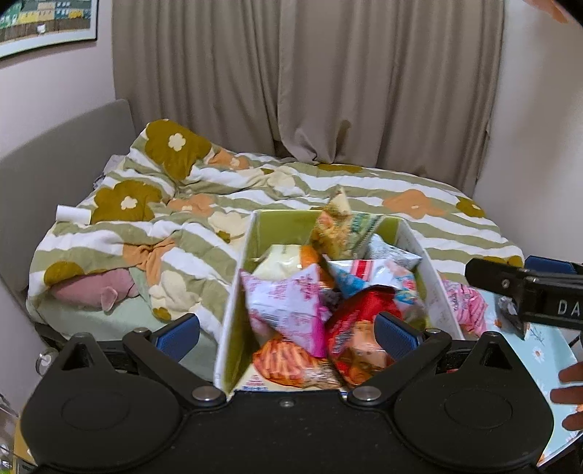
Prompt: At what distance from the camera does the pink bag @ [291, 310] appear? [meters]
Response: It's roughly 0.243 m from the lens.

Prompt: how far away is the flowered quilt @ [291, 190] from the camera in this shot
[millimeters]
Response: It's 1050 mm away.

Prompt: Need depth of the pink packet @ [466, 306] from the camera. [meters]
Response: Estimated at 0.357 m.

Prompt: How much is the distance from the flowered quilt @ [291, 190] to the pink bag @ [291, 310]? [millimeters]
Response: I get 860 mm.

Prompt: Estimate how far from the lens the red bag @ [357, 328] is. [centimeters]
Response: Maybe 21.2 cm.

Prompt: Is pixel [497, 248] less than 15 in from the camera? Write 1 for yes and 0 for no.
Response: 0

